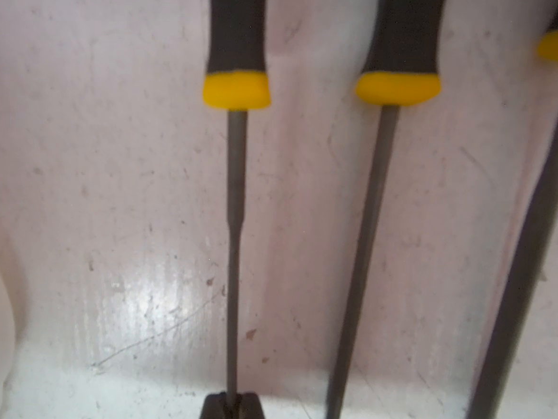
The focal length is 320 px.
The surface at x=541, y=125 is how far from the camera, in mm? 88 mm.
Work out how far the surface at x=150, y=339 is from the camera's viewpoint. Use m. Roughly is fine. 0.10 m.
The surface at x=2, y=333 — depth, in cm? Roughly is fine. 9 cm.
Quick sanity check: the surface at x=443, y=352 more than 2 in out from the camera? Yes.
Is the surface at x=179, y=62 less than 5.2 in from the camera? Yes.
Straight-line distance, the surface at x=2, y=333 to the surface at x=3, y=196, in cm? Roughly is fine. 4 cm.
